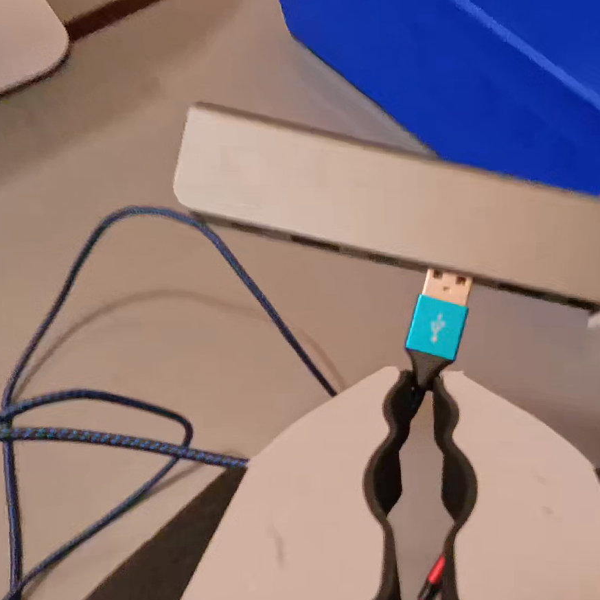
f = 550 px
### Determine the distance from the spot at pixel (494, 433) to the spot at pixel (310, 228).
(A) 215 millimeters (B) 103 millimeters (C) 149 millimeters (D) 71 millimeters
D

### Which is more close to camera, the spot at pixel (297, 7) or the spot at pixel (535, 399)?
(A) the spot at pixel (535, 399) (B) the spot at pixel (297, 7)
A

### Please tell me the depth of the spot at pixel (231, 511) as seen from the camera.
(A) 85 millimeters (B) 41 millimeters
A

